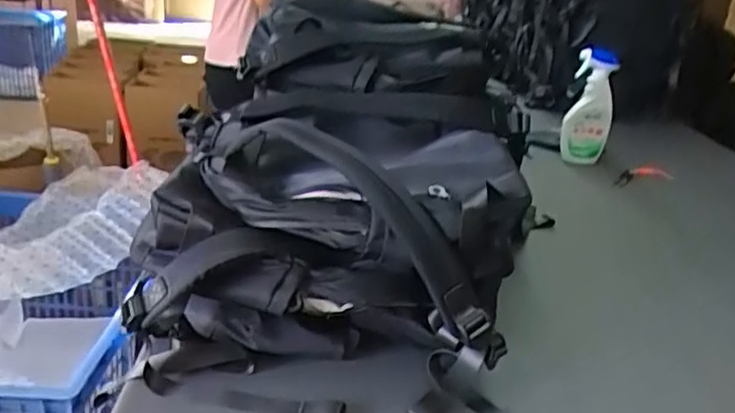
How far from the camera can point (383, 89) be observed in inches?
35.58

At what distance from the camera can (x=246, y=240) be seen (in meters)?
0.690

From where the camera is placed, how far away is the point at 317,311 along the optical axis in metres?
0.704

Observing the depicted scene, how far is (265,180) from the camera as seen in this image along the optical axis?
2.455 ft

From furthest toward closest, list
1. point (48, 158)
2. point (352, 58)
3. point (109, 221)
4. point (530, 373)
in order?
point (48, 158)
point (109, 221)
point (352, 58)
point (530, 373)

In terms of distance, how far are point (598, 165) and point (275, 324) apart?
1066mm

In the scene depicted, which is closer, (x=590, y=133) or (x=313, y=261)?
(x=313, y=261)

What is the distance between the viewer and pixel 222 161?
76.5 cm

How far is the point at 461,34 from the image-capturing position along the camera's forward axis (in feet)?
3.163

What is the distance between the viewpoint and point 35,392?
121.5 centimetres

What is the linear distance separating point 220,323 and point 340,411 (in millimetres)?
175

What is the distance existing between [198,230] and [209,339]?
14.5 centimetres

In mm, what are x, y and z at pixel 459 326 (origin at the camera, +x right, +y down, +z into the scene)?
(90, 117, 659)

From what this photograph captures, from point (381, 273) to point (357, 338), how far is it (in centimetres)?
11.6

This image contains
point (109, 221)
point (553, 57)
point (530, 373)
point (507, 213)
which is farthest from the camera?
point (109, 221)

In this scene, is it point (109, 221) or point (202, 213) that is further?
point (109, 221)

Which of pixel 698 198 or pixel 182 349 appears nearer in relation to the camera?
pixel 182 349

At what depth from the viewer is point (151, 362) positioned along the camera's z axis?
73.8cm

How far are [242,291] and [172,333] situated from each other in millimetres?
151

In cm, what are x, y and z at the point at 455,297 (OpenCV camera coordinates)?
(8.6, 8.9, 65.8)

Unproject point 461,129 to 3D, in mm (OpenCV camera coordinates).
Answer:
(124, -101, 890)

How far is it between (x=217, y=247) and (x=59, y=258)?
1.422 meters

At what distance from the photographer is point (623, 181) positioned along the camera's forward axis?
1441mm
